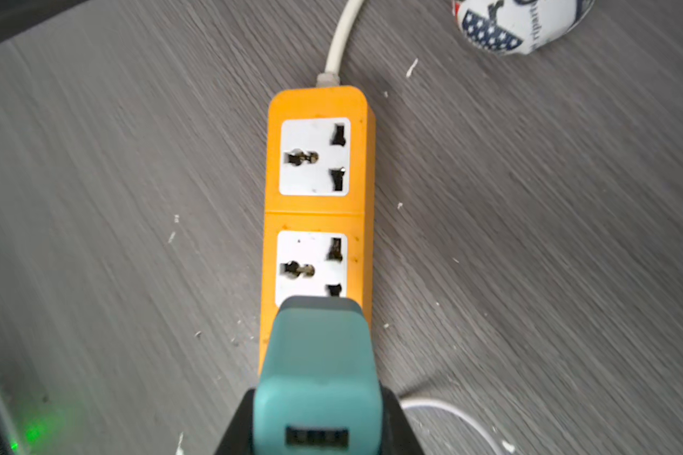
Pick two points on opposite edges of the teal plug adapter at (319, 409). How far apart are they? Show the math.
Real span ≈ 2.6 cm
Edges: (253, 408), (383, 410)
Span in pixels = √((383 − 253)² + (410 − 408)²) = 130 px
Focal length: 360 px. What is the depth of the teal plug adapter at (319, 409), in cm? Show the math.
Depth = focal length × real span / span in pixels = 360 × 2.6 / 130 = 7.2 cm
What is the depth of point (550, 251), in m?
0.169
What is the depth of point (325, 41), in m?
0.206
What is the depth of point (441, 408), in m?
0.178
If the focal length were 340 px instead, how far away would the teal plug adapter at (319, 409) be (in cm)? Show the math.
Depth = focal length × real span / span in pixels = 340 × 2.6 / 130 = 6.8 cm
